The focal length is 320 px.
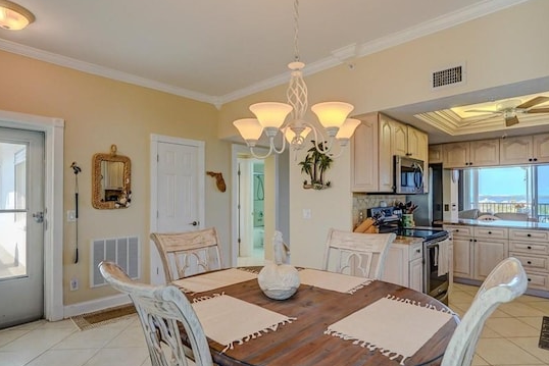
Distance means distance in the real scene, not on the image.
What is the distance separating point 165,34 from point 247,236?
4643mm

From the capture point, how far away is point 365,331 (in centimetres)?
120

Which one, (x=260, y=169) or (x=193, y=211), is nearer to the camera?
(x=193, y=211)

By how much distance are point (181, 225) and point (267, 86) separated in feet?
7.18

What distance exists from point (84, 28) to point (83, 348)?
108 inches

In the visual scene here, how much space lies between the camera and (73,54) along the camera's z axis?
3387 mm

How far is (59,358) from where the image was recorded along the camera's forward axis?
2.63 metres

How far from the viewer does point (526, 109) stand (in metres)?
3.34

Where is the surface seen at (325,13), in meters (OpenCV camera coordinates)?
(0.41, -1.35, 2.52)

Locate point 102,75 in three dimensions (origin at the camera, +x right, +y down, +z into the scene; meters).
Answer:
(-1.97, -1.23, 3.77)

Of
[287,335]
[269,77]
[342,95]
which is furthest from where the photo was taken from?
[269,77]

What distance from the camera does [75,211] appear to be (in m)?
3.54

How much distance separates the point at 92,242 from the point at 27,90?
168 centimetres

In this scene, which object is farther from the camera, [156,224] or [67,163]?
[156,224]

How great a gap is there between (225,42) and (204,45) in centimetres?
22

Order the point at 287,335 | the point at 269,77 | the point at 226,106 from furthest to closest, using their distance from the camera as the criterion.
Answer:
the point at 226,106, the point at 269,77, the point at 287,335

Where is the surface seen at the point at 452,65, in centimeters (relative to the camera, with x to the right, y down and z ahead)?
(147, -96, 254)

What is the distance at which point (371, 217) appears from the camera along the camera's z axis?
11.6 feet

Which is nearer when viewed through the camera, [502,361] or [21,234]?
[502,361]

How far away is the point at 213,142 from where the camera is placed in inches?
190

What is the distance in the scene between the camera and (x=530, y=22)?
2176 millimetres

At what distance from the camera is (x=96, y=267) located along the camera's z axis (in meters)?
3.70

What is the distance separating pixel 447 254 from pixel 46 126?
15.2ft
